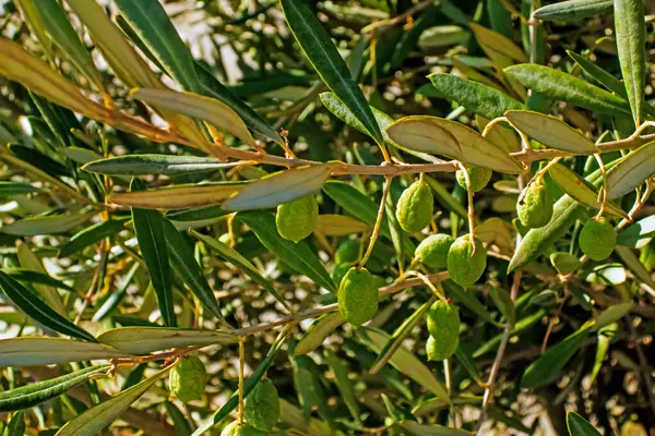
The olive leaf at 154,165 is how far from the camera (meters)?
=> about 0.427 meters
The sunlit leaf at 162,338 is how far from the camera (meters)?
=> about 0.466 meters
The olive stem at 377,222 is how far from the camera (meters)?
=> about 0.441 meters
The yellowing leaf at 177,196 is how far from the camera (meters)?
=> about 0.423 meters
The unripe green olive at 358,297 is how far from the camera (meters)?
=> about 0.469 meters
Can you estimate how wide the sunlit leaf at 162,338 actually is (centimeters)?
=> about 0.8 centimeters
